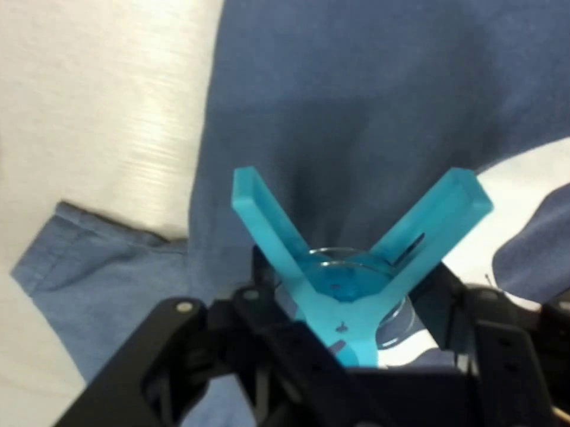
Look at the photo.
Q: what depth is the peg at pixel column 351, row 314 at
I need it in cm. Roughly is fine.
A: 16 cm
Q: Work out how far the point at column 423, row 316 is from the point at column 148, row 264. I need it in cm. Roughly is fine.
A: 13 cm
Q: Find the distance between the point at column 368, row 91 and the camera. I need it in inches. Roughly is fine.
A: 6 in
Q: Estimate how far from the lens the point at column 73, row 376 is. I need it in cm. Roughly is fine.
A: 28 cm
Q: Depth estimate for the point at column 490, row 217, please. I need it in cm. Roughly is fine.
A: 19 cm
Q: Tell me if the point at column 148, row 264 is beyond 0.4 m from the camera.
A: No
